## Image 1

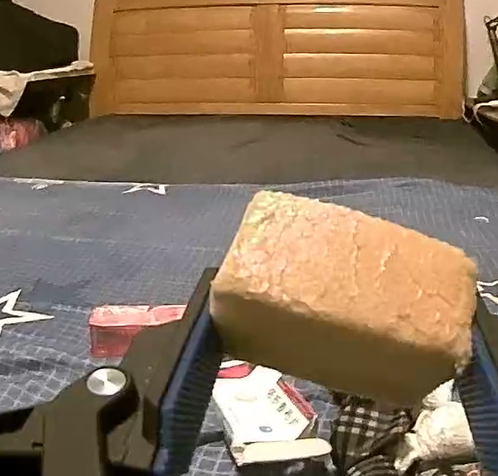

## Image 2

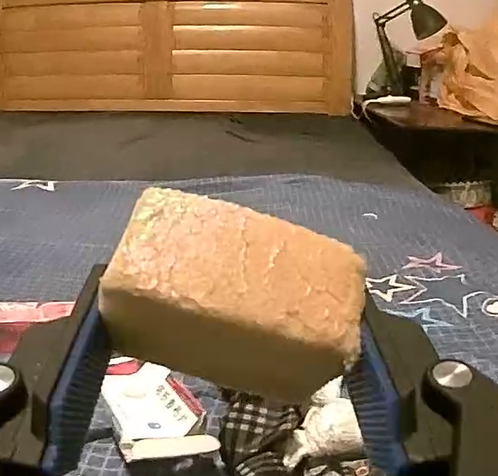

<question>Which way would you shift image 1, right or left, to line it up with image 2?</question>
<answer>Left</answer>
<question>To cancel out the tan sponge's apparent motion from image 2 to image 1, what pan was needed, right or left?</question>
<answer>Right</answer>
